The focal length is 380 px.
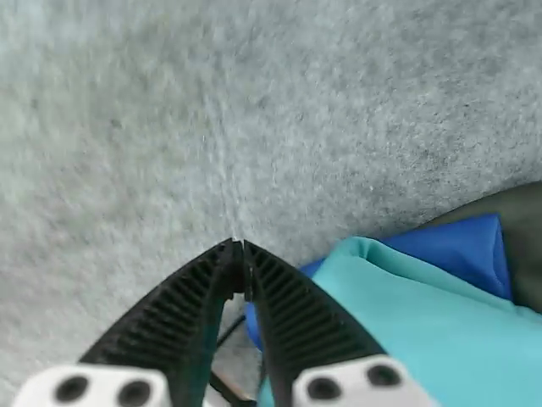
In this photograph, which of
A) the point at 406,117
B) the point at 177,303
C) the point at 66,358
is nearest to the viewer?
the point at 177,303

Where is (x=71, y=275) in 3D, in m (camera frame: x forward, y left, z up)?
(0.256, 0.129, -0.052)

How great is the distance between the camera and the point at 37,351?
0.286 meters

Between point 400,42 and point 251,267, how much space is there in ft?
0.455

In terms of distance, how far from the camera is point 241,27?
191 mm

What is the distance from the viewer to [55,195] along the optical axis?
0.765 ft

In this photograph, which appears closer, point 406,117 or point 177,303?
point 177,303

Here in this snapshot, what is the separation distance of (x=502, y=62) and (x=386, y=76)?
0.056m

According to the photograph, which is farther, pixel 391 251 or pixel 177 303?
pixel 391 251

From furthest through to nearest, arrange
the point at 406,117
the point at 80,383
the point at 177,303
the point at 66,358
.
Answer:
the point at 66,358 > the point at 406,117 > the point at 177,303 > the point at 80,383

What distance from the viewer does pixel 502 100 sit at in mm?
198

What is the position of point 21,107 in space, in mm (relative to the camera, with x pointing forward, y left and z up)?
(213, 135, 50)

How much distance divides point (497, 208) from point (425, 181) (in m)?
0.042

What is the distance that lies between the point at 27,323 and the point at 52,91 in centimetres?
17.1

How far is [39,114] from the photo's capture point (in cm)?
21.4

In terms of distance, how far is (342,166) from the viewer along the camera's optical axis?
0.216 meters

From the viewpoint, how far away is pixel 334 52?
0.193m

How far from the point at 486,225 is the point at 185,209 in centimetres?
16.9

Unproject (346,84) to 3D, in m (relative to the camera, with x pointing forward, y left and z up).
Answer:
(0.199, -0.042, 0.059)

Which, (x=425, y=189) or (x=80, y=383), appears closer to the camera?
(x=80, y=383)

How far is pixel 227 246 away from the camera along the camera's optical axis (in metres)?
0.131

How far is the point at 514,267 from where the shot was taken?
0.723ft
